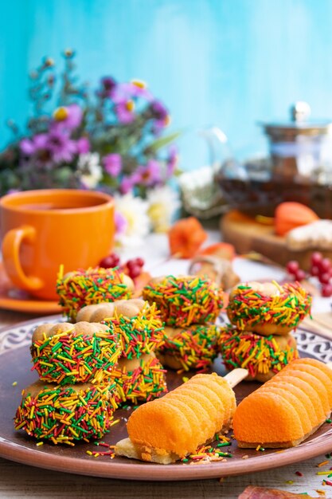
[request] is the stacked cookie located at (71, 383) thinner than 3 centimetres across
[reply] no
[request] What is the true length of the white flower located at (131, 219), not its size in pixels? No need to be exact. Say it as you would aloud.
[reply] five centimetres
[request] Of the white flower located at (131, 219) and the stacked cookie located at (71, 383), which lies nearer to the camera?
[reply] the stacked cookie
